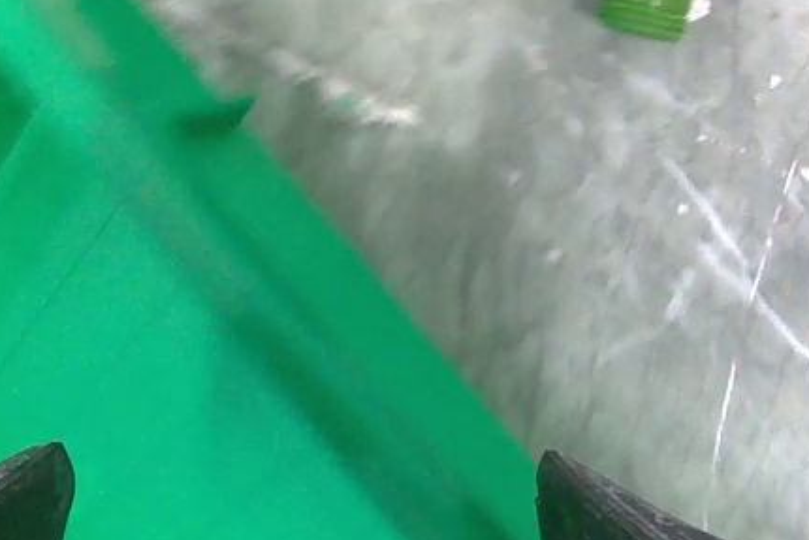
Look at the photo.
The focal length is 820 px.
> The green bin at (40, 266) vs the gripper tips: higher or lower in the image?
higher
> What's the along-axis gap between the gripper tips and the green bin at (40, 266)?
10.5 cm
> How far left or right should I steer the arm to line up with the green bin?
8.7 cm left
